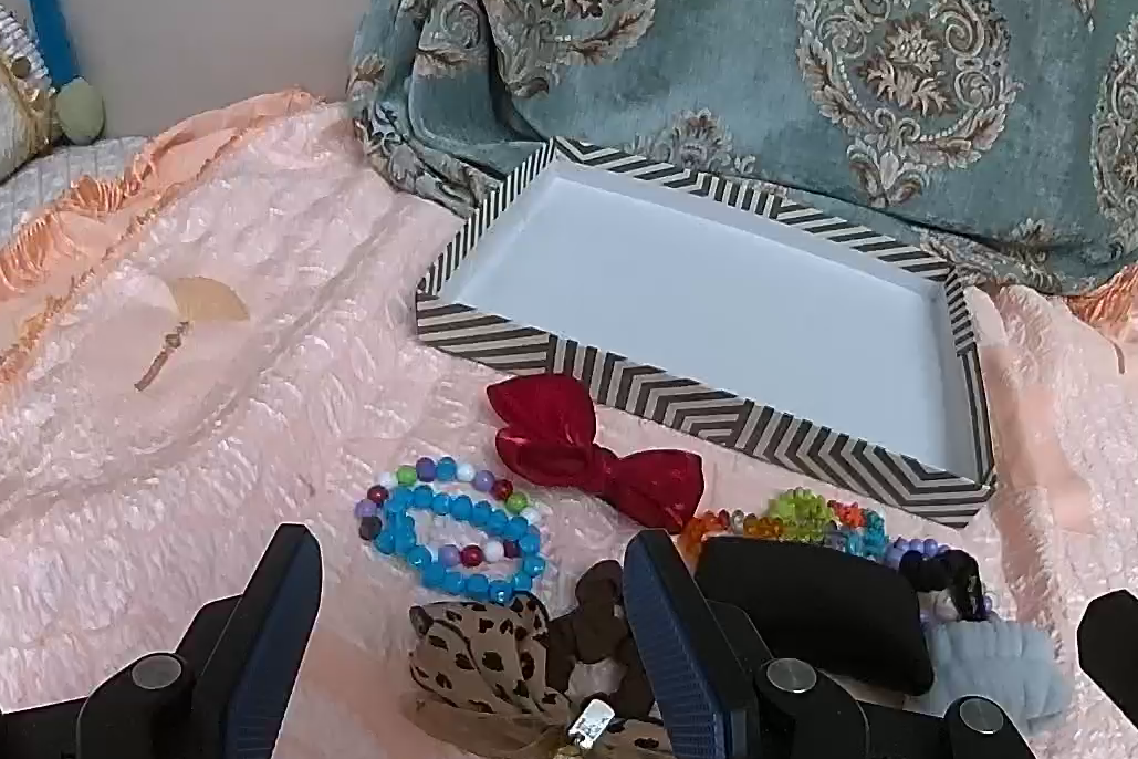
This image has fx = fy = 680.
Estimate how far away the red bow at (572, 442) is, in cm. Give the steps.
Actual span ≈ 11.1 cm
Edges: (488, 389), (691, 518)
Apparent span = √((691 - 488)² + (518 - 389)²) = 241 px
Distance = focal length × actual span / apparent span = 680 × 11.1 / 241 = 31.3 cm
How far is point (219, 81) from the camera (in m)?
0.641
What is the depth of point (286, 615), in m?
0.096
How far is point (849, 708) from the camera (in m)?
0.066
